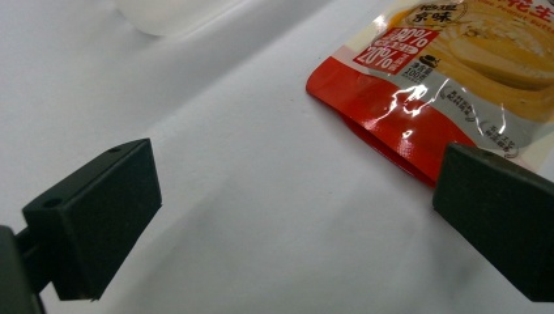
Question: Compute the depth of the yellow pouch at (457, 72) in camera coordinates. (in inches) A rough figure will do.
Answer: 4

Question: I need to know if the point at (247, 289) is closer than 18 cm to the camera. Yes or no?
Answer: yes

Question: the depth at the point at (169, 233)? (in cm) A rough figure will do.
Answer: 11

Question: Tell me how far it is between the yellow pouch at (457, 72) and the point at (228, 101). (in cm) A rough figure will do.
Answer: 10

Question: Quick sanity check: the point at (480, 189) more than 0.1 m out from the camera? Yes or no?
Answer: no

